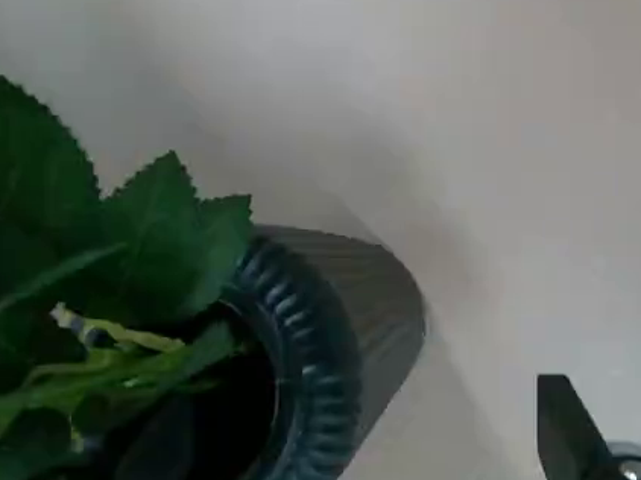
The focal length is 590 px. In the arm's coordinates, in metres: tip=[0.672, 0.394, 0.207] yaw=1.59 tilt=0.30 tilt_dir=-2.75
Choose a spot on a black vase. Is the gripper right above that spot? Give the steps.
Black vase: pixel (330, 304)
Spot straight below the gripper: (424, 322)
Gap right in the image ≈ -0.017 m
Gap up in the image ≈ 0.018 m
Image right, in the arm's axes = (cos(yaw), sin(yaw)) = (cos(1.59), sin(1.59)) = (-0.019, 1.000)
Image up, in the arm's axes = (-sin(yaw), cos(yaw)) = (-1.000, -0.019)
Move = gap right · image right + gap up · image up = -0.017 · (-0.019, 1.000) + 0.018 · (-1.000, -0.019) = (-0.018, -0.017) m
Goal = tip + move = (0.672, 0.394) + (-0.018, -0.017) = (0.654, 0.377) m
Distance to move = √((-0.018)² + (-0.017)²) = 0.025 m
Lined up (within 0.02 m)? 0.025 ≥ 0.02, so no
